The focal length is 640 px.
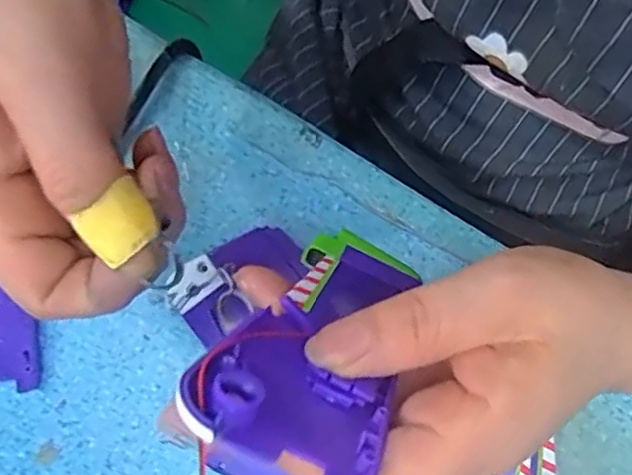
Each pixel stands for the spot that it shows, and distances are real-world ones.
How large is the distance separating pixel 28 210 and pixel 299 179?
0.484 feet

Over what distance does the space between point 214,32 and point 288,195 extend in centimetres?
41.5

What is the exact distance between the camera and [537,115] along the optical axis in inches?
12.80

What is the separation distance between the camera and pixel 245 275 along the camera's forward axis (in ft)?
0.68

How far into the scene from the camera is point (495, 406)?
0.529ft

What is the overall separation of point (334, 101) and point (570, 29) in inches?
10.38

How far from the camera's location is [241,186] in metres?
0.32

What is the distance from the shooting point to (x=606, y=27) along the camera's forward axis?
0.21m

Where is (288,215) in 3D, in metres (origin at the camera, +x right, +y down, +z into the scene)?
(-0.012, -0.009, 0.317)

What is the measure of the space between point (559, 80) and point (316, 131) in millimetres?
118

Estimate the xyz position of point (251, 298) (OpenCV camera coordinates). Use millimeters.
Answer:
(-20, 20, 206)

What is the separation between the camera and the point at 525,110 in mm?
326

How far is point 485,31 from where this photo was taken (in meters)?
0.29

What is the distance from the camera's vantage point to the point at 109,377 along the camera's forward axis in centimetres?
29.9

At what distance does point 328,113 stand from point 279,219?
7.22 inches

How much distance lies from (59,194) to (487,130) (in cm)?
22.7

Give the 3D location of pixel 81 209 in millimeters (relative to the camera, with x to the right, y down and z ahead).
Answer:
(-63, -7, 186)

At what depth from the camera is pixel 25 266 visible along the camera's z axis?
0.20m
